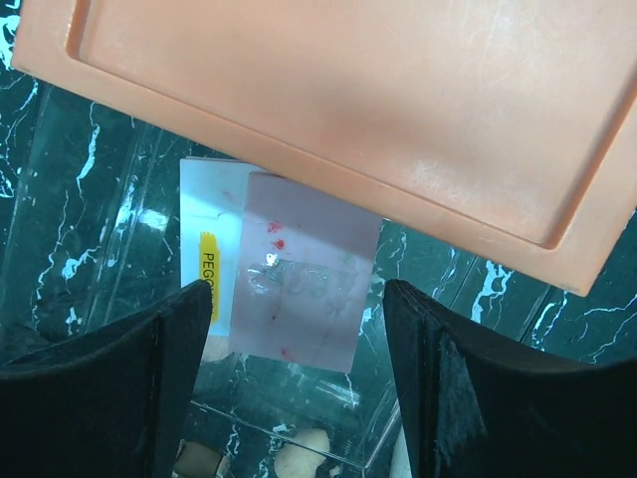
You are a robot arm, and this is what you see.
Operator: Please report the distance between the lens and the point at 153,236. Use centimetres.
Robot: 33.7
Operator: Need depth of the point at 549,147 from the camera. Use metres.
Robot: 0.098
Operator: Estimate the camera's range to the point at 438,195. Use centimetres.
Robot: 10.2
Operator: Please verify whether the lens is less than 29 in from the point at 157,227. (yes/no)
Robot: Yes.
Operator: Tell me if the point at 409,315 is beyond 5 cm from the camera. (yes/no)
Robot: Yes.
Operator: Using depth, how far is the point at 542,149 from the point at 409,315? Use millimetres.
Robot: 57
